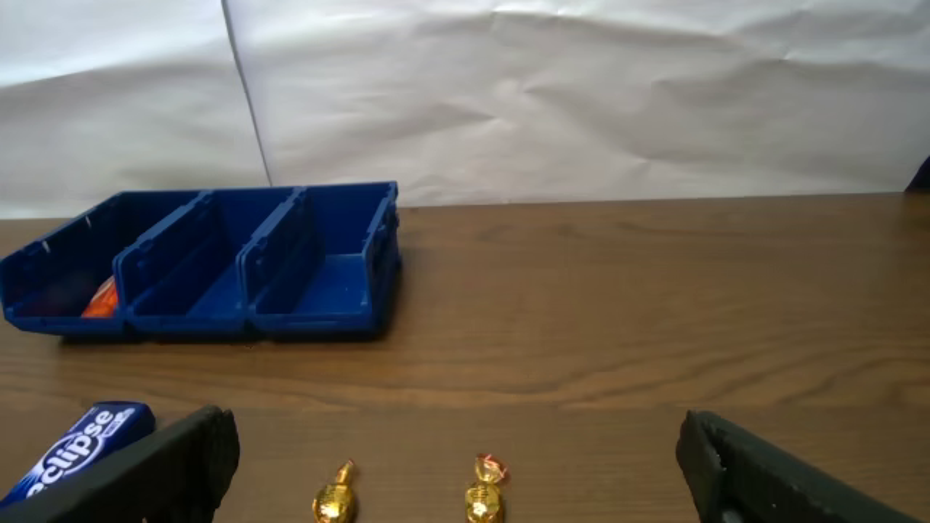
Relative to my fingertips, how far to the side is the gold candies at [483, 488]?
right by 0.9 cm
What's the depth to the gold candies at [483, 488]?
A) 11.9 cm B) 25.9 cm
B
